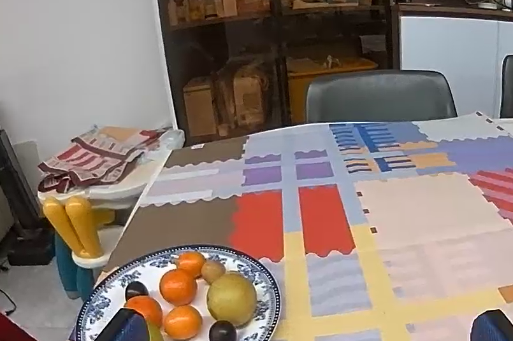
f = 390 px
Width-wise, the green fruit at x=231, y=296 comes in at 45 mm.
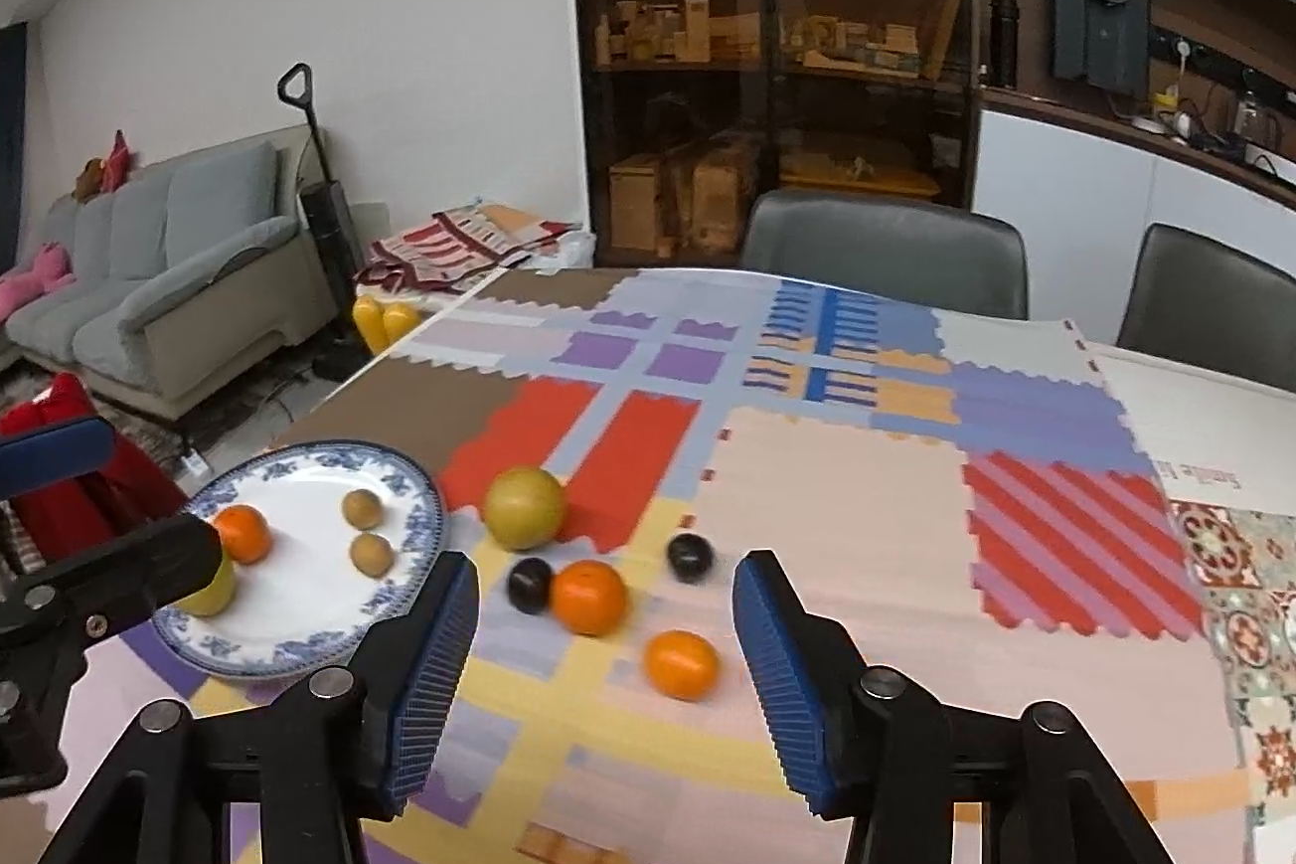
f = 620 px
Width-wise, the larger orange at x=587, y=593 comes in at 38 mm.
